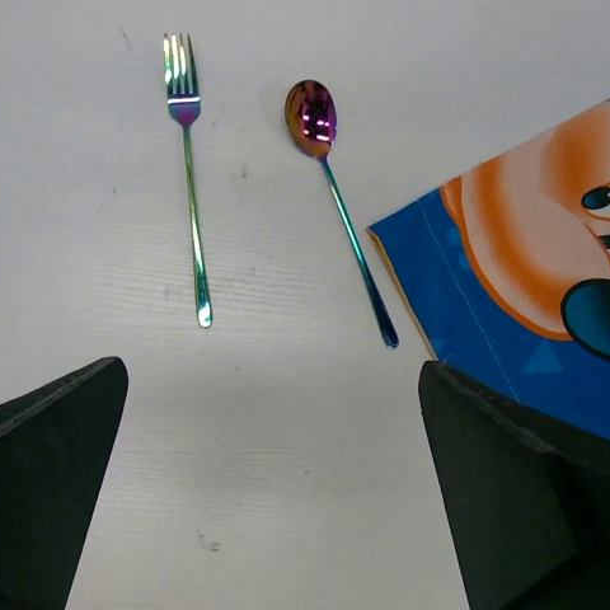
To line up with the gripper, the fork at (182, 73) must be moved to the right in this image.
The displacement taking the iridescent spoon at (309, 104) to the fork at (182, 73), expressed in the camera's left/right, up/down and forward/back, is 94 millimeters to the left, 30 millimeters up and 13 millimeters forward.
